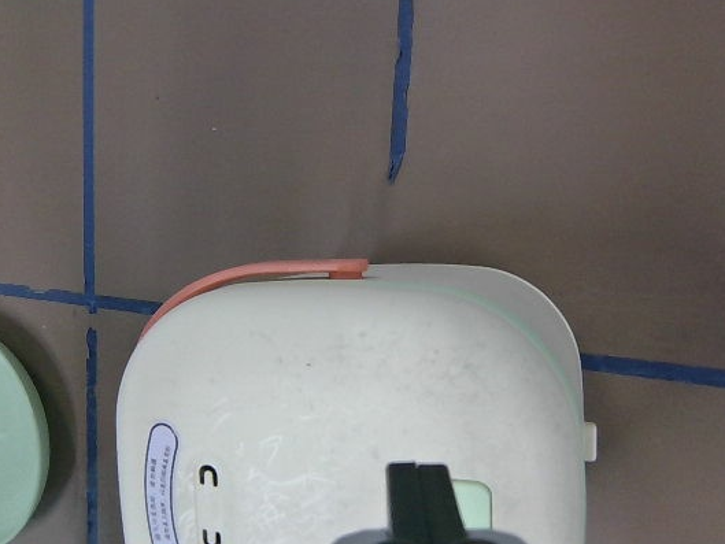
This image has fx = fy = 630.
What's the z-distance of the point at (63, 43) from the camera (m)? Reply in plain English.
The point at (63, 43) lies at roughly 0.479 meters from the camera.
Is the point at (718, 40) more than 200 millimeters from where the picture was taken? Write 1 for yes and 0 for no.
1
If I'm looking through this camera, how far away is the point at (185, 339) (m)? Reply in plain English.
In camera coordinates, the point at (185, 339) has a depth of 0.243 meters.
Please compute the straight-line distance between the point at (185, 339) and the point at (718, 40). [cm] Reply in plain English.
distance from the point at (185, 339) to the point at (718, 40) is roughly 30.5 centimeters
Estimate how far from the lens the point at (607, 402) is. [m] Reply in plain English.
The distance from the camera to the point at (607, 402) is 0.365 meters.
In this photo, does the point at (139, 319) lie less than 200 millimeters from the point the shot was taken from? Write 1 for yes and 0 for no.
0
